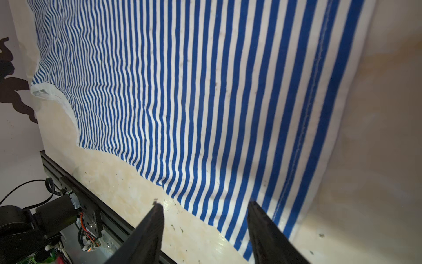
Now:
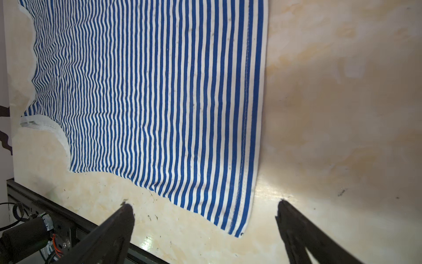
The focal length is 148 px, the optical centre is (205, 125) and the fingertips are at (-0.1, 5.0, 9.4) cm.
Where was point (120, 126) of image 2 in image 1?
[122, 104]
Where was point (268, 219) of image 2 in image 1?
out of view
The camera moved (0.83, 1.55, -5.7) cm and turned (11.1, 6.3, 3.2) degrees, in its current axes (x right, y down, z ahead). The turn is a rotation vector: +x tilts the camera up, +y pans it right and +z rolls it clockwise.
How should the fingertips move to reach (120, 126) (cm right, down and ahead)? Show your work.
Match in image 1: (122, 104)
Lens distortion: small
Corrected for the turn = (122, 104) rotated by (-11.1, -6.3, -3.2) degrees = (99, 138)
Disparity in x = 99 - 120 = -21 px
Pixels from centre = 99 - 205 = -106 px
Depth = (focal length * move right - pixels from centre * move ahead) / disparity = (148 * 0.83 - (-106) * (-5.7)) / (-21) = (122.84 - 604.2) / (-21) = -481.36 / (-21) = 22.9 cm
Right of the camera = (x - centre x) * depth / focal length = (120 - 205) * 22.9 / 148 = -13.2 cm
Down from the camera = (y - centre y) * depth / focal length = (126 - 125) * 22.9 / 148 = 0.2 cm
From the fingertips = (right, down, depth) - fingertips = (-13.2, 0.2, 22.9) - (-0.1, 5.0, 9.4) = (-13.1, -4.8, 13.5) cm
Between the fingers? no
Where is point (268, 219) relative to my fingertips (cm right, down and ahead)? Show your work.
Match in image 1: out of view, so can't triangulate
Depth by eye: about 14.7 cm
Right of the camera: about 6.2 cm
Down from the camera: about 8.7 cm
From the fingertips = (right, down, depth) - fingertips = (6.2, 8.7, 14.7) - (-0.1, 5.0, 9.4) = (6.3, 3.7, 5.3) cm
Between the fingers? no
